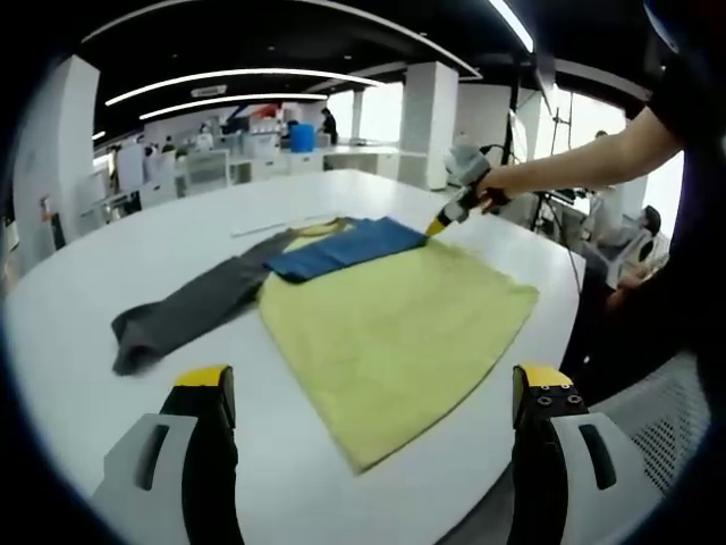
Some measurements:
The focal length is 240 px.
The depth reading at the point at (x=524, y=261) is forty-four centimetres.
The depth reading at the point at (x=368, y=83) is four hundred eighty-eight centimetres.
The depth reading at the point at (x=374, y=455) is fourteen centimetres.
